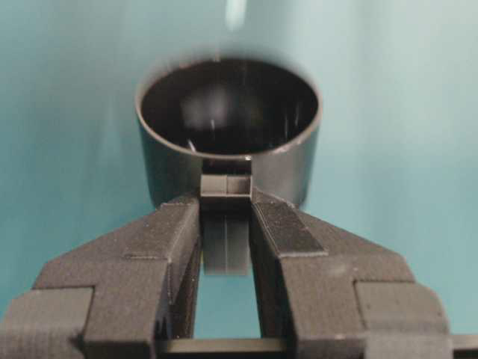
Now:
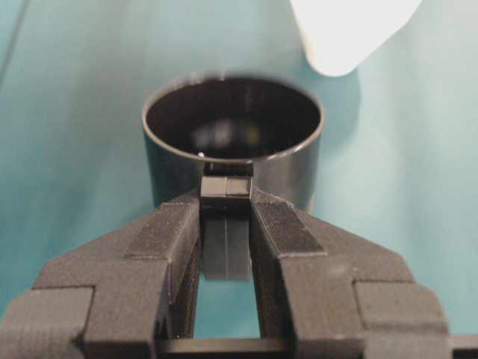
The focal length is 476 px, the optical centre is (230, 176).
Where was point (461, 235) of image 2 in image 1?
[391, 36]
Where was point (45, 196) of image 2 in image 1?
out of view
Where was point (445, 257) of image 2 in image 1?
[377, 48]
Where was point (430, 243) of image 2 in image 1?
[367, 39]
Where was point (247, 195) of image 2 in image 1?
moved
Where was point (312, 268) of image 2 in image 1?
on the gripper
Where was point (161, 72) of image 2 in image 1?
out of view
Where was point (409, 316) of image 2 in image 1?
on the gripper
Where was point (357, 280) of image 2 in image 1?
on the gripper
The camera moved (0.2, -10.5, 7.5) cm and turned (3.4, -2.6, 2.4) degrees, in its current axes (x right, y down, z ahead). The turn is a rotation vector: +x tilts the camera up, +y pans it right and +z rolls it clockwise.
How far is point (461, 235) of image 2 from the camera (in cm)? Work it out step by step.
In image 1: (391, 36)
Lens distortion: small
Corrected for the turn = (391, 36) rotated by (-3.4, 2.6, -2.4) degrees = (407, 57)
Disparity in y = 57 - 235 = -178 px
Pixels from centre = 57 - 176 = -119 px
Depth = (focal length * move down - pixels from centre * move ahead) / disparity = (476 * (-10.5) - (-119) * 7.5) / (-178) = (-4998 - (-892.5)) / (-178) = -4105.5 / (-178) = 23.1 cm
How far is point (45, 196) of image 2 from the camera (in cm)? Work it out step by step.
In image 1: out of view, so can't triangulate
Estimated depth ~ 23.3 cm
